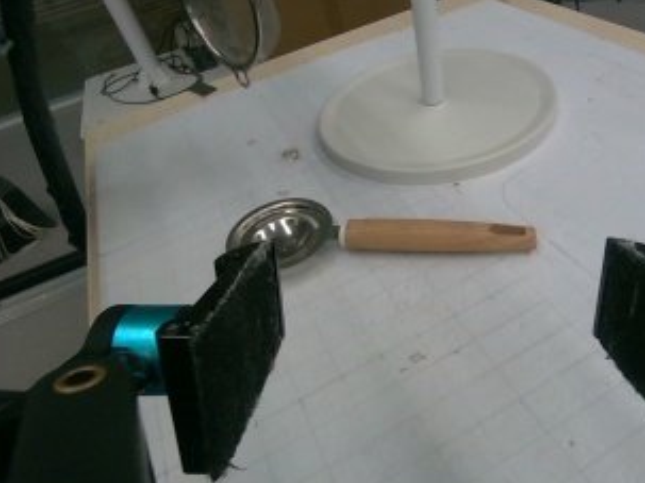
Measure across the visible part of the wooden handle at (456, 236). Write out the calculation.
True size ≈ 12.0 cm
Opposite edges: (341, 236), (535, 236)
Apparent size = 535 − 341 = 194 px
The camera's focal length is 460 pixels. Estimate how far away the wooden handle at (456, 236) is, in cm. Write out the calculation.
Distance from the camera = focal length × true size ÷ apparent size = 460 × 12.0 ÷ 194 = 28.5 cm
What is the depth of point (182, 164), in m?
0.431
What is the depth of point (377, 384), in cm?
23.9
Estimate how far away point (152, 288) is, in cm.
31.9
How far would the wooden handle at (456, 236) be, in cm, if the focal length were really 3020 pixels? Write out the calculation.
Distance from the camera = focal length × true size ÷ apparent size = 3020 × 12.0 ÷ 194 = 186.8 cm
